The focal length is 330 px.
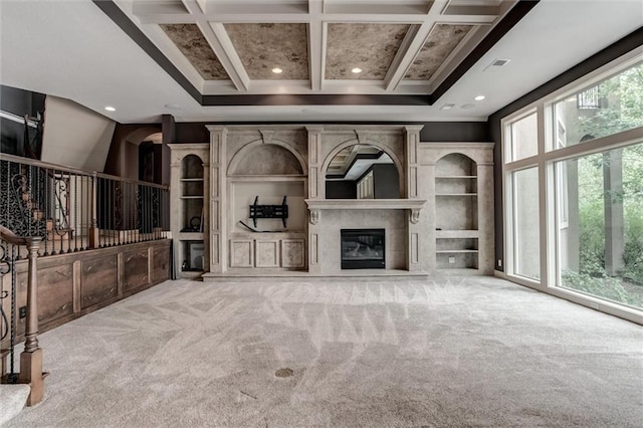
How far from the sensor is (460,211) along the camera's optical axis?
6492 millimetres

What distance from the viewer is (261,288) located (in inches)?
206

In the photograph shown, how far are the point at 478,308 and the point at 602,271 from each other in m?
1.61

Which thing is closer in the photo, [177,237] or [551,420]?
[551,420]

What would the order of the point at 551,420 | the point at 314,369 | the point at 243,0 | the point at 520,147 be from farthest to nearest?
the point at 520,147 → the point at 243,0 → the point at 314,369 → the point at 551,420

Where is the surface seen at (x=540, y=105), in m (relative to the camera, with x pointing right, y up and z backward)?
(3.30, 1.63, -4.91)

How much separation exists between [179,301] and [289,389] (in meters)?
2.82

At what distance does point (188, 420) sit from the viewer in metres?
1.85

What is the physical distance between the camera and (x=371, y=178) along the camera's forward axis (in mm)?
6547

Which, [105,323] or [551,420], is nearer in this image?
[551,420]

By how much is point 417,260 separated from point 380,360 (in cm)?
371

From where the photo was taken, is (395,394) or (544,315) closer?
(395,394)

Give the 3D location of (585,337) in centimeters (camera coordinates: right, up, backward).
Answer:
(250, -117, -308)

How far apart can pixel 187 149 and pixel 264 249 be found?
2.40 meters

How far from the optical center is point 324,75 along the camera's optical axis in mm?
5035

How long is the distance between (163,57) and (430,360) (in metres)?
4.54

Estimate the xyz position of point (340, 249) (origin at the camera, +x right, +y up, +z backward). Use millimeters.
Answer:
(353, -677, -6180)

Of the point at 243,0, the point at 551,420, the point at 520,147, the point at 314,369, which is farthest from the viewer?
the point at 520,147

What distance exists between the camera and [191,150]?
6.16 m

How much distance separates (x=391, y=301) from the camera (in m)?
4.38

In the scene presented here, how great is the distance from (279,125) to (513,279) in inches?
196

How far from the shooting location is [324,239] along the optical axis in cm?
618

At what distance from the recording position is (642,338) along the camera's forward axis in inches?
120
